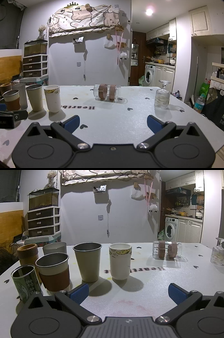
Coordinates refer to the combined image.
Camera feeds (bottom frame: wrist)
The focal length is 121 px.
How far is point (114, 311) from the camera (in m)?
0.23
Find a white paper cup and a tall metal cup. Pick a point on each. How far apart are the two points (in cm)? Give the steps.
White paper cup: pixel (120, 262), depth ≈ 31.5 cm
Tall metal cup: pixel (88, 262), depth ≈ 29.6 cm
Difference across the image ≈ 8.3 cm
Depth difference = 31.5 − 29.6 = 1.9 cm
Straight-line distance = √(difference across the image² + depth difference²) = √(8.3² + 1.9²) = 8.5 cm
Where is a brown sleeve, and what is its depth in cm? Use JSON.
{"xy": [55, 281], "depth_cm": 21.3}
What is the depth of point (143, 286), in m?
0.32
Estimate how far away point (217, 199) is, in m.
1.30
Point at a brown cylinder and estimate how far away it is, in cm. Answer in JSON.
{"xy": [28, 254], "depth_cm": 24.2}
